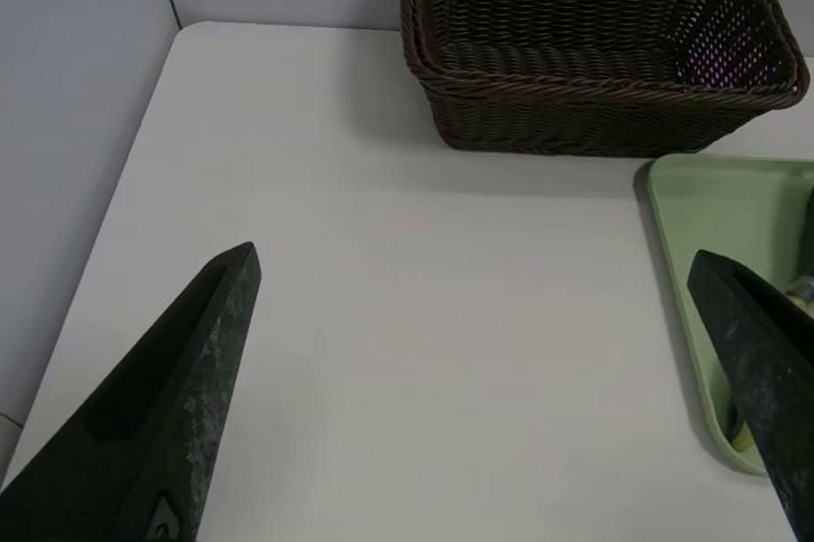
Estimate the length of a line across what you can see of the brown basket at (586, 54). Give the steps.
Physical span ≈ 29.1 cm
Edge pixels: (405, 55), (800, 55)
Apparent span = 800 - 405 = 395 px
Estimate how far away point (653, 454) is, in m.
0.36
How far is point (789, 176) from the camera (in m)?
0.49
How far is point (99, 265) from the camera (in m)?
0.41
